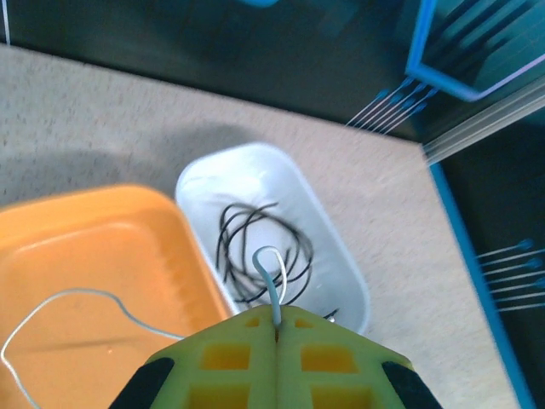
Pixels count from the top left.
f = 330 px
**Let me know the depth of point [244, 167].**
About 405 mm.

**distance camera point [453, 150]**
About 735 mm.

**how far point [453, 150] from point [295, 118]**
About 417 mm.

